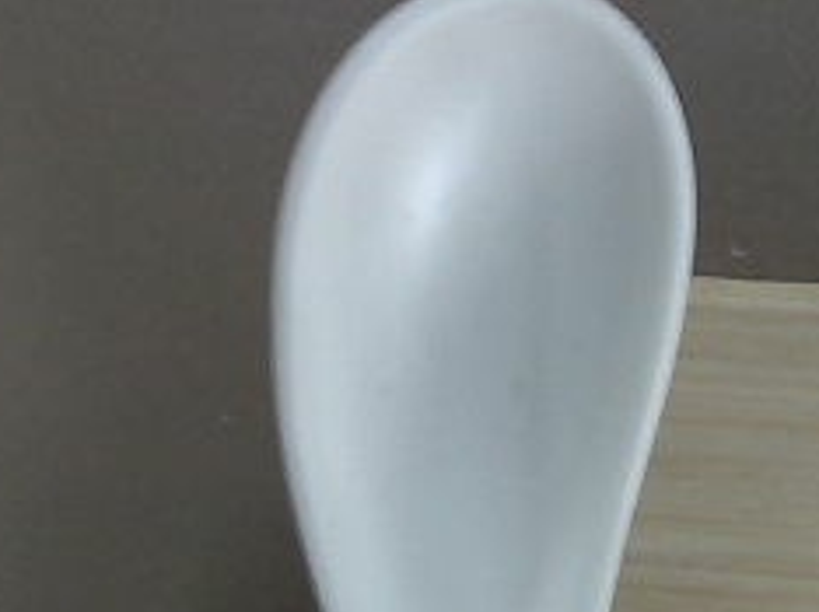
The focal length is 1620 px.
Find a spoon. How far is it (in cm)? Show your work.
Location: (491, 194)
Edges: (281, 432), (638, 483)
Size in the image = √((638 − 281)² + (483 − 432)²) = 361 px
True size ≈ 3.4 cm
Depth = focal length × true size ÷ size in the image = 1620 × 3.4 ÷ 361 = 15.3 cm
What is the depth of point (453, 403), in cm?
15.5
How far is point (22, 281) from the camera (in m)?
0.265
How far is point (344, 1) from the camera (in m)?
0.263
